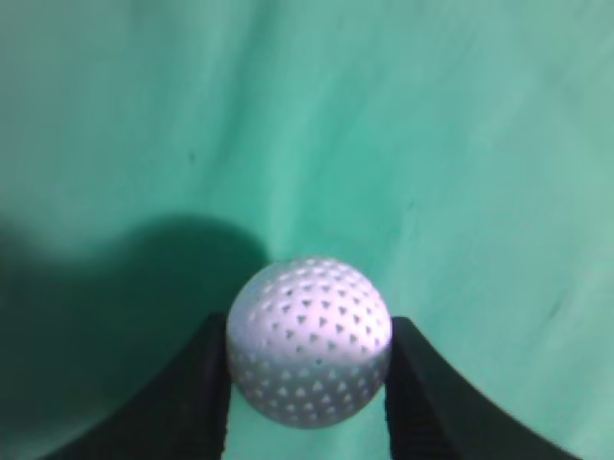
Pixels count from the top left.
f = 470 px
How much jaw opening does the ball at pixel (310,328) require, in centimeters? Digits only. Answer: 3.6
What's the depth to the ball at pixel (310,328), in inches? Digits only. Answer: 3.9
